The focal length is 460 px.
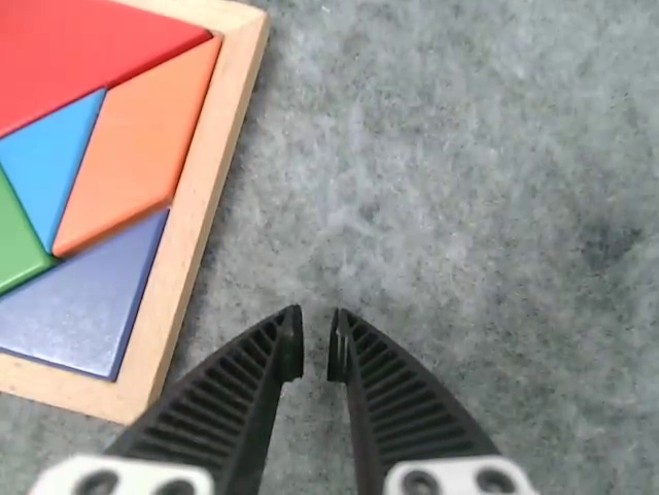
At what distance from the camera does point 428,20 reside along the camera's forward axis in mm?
140

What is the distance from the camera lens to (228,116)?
0.126 metres

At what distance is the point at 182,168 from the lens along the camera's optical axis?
127 millimetres

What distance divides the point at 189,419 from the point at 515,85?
0.126 meters

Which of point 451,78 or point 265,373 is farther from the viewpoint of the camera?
point 451,78

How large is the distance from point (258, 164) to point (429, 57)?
0.060 metres

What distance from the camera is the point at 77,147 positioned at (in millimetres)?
124

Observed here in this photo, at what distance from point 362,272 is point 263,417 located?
2.01 inches

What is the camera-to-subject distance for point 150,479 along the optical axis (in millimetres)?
71

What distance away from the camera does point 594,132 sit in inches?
5.56

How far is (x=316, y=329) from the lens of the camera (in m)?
0.131

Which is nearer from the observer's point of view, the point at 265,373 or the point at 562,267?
the point at 265,373

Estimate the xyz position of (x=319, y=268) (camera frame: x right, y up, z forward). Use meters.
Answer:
(-0.006, -0.006, 0.132)

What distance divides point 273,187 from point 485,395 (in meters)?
0.085

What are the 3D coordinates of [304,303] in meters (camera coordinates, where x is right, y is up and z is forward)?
(-0.010, -0.016, 0.131)

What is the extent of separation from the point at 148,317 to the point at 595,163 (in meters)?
0.136

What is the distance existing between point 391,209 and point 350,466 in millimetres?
73

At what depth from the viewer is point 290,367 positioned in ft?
0.366

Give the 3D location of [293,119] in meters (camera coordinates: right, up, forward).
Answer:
(-0.013, 0.038, 0.136)

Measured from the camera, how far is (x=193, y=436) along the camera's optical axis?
0.083 metres
